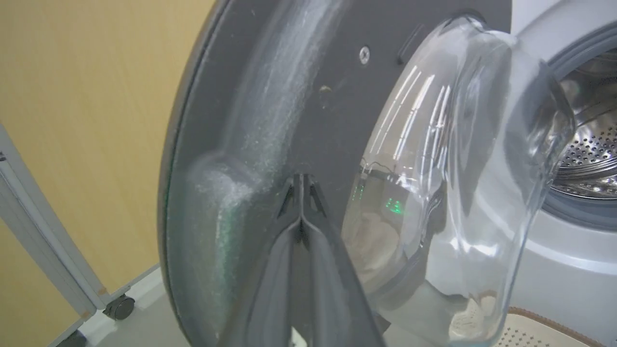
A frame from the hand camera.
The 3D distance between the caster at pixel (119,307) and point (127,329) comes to 0.079 metres.
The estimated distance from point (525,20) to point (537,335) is 0.557 metres.
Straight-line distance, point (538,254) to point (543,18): 0.420 metres.
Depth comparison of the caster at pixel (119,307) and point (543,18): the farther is the caster at pixel (119,307).
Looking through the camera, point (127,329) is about 0.613 metres away.
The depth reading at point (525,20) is 0.318 metres.
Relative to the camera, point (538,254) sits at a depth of 0.432 metres.
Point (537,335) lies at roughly 0.411 metres from the camera.
